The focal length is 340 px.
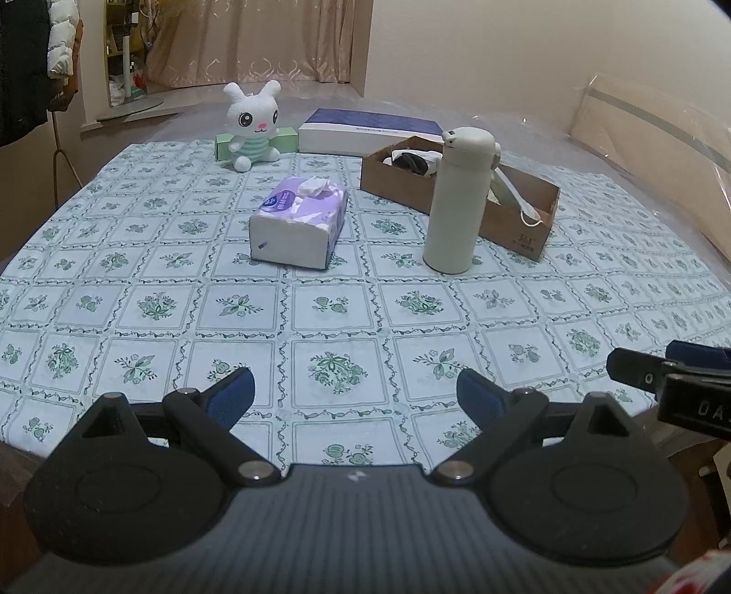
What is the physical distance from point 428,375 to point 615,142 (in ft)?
5.653

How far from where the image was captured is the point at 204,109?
3.549 ft

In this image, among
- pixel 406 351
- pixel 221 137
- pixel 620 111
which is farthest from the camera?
pixel 620 111

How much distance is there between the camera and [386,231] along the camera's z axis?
1.632 ft

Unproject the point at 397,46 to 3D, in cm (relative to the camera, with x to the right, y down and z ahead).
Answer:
(18.5, -107.2, 122.5)

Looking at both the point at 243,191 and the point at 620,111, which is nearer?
the point at 243,191

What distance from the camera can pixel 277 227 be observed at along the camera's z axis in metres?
0.380

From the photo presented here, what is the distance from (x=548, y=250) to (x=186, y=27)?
2.349m

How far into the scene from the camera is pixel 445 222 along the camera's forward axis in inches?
15.54

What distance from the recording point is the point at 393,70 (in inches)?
51.16

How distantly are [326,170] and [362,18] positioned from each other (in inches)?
50.74

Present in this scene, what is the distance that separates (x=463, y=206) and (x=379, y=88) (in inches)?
50.12

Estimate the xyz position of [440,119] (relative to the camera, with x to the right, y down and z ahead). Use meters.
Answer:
(0.315, -0.630, 1.133)

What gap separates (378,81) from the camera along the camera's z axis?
133.0 cm

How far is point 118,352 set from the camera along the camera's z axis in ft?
0.921

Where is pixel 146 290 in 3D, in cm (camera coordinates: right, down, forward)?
(-24.7, 0.1, 35.1)

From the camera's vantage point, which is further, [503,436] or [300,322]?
[300,322]

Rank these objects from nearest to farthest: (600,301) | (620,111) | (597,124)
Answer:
1. (600,301)
2. (620,111)
3. (597,124)

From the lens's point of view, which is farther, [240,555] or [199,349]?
[199,349]

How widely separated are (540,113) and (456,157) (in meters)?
1.622

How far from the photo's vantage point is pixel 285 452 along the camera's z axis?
0.238m

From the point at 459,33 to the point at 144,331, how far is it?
1.655 metres

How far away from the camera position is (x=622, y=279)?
452 mm
